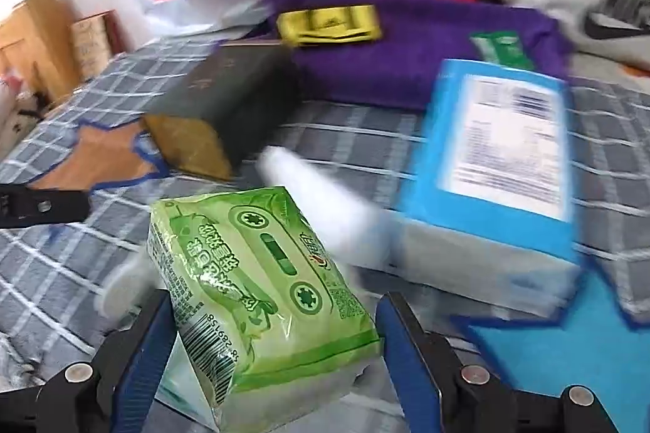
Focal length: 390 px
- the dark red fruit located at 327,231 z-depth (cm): no dark red fruit in view
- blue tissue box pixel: 489,173
